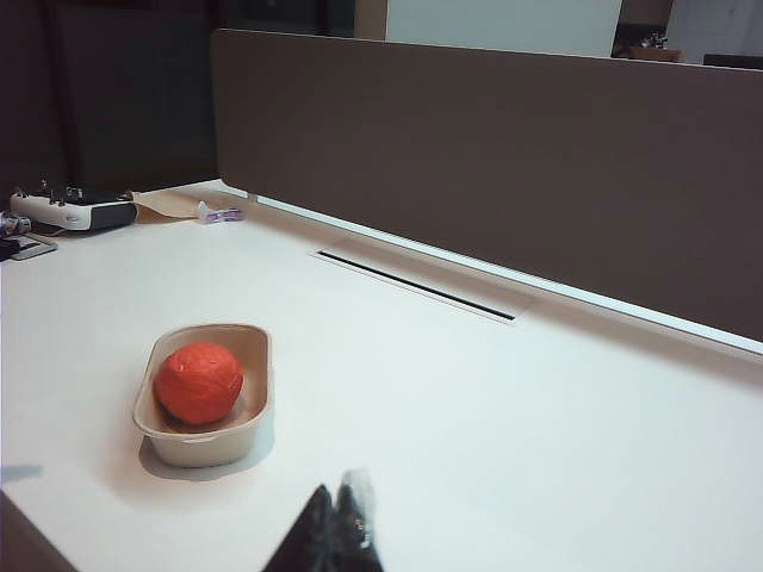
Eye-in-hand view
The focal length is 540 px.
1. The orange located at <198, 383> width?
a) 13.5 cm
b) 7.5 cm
b
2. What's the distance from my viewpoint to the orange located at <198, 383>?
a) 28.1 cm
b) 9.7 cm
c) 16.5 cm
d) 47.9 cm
d
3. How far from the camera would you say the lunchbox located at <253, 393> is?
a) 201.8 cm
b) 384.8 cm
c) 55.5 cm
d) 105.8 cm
c
